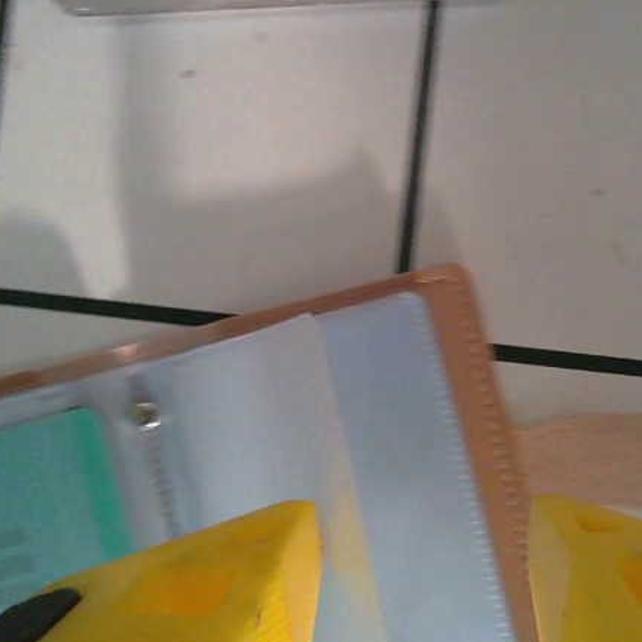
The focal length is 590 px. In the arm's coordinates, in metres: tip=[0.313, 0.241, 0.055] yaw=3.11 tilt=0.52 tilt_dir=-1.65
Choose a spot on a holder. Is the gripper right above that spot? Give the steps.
Holder: pixel (379, 397)
Spot straight below the gripper: (416, 471)
Error right in the picture ≈ -0.008 m
Error up in the picture ≈ 0.017 m
Picture right, in the arm's axes = (cos(yaw), sin(yaw)) = (cos(3.11), sin(3.11)) = (-1.000, 0.032)
Picture up, in the arm's axes = (-sin(yaw), cos(yaw)) = (-0.032, -1.000)
Move = error right × picture right + error up × picture up = -0.008 × (-1.000, 0.032) + 0.017 × (-0.032, -1.000) = (0.007, -0.017) m
New position = tip + move = (0.313, 0.241) + (0.007, -0.017) = (0.320, 0.224) m
Length of the move = √(0.007² + (-0.017)²) = 0.018 m
Lined up (within 0.02 m)? 0.018 < 0.02, so yes
